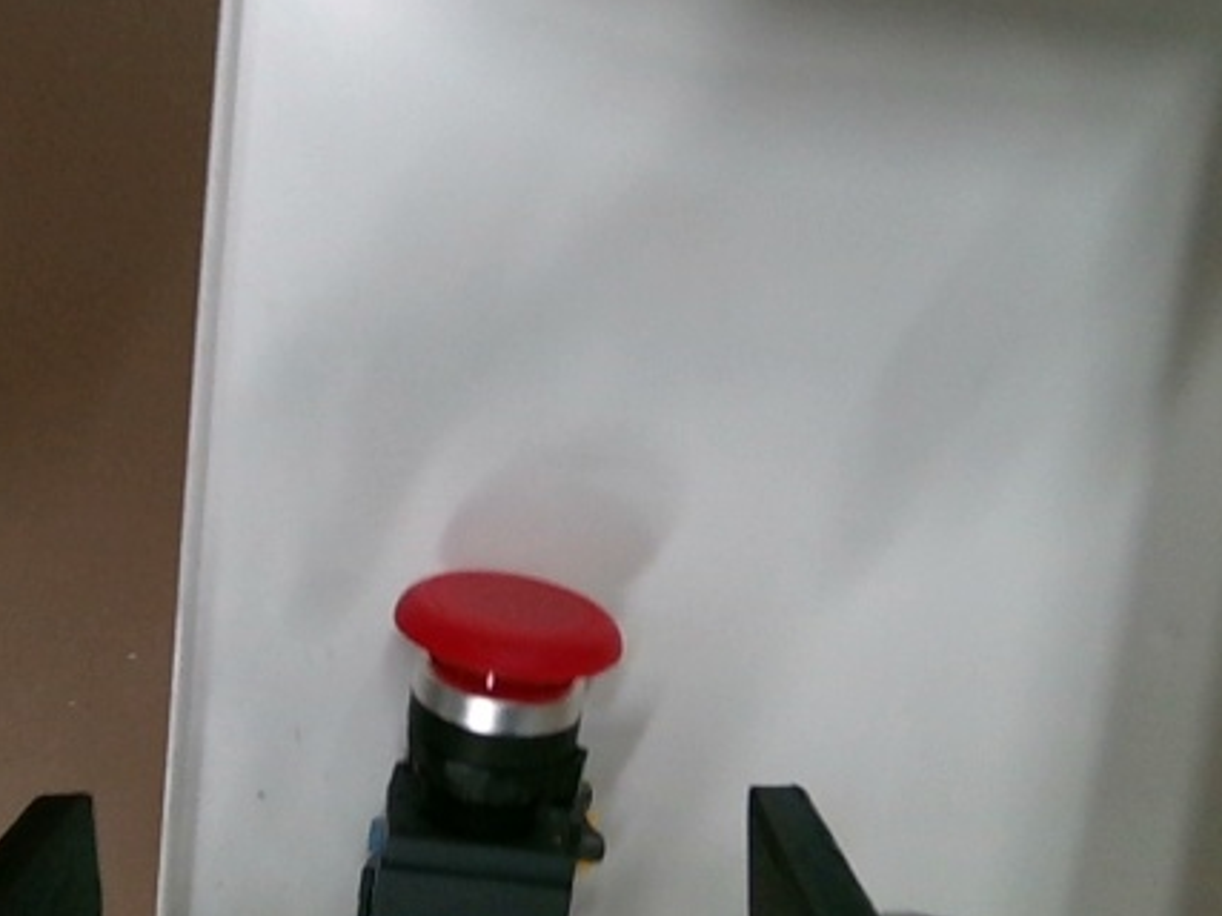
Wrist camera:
The red button located at (x=510, y=636), length end to end? Answer: From one end to the other, the red button located at (x=510, y=636) is roughly 38 mm.
Checking: how far is the red button located at (x=510, y=636) from my camera right now? Answer: The camera is separated from the red button located at (x=510, y=636) by 184 mm.
